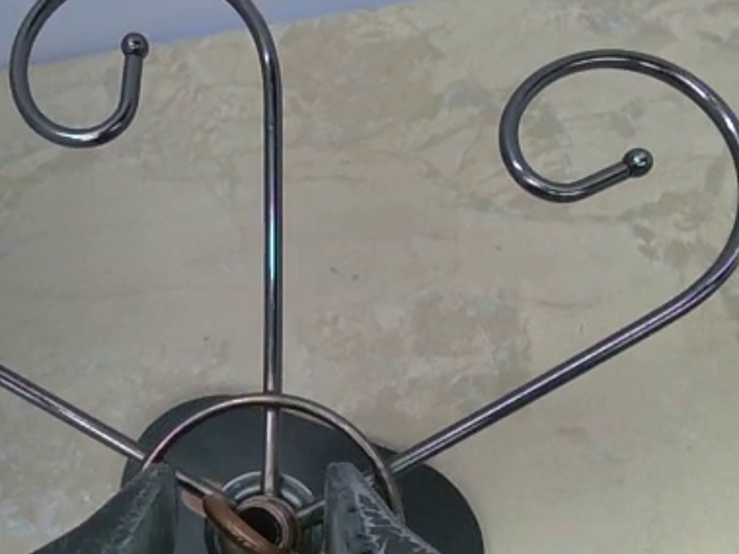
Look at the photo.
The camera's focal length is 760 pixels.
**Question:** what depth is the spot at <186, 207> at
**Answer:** Approximately 19.9 inches.

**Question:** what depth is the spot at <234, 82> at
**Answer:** Approximately 21.1 inches.

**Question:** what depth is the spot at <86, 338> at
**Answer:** Approximately 18.8 inches.

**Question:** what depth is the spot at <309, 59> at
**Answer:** Approximately 21.3 inches.

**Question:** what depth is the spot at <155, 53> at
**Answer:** Approximately 21.3 inches.

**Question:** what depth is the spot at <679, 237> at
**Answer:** Approximately 20.1 inches.

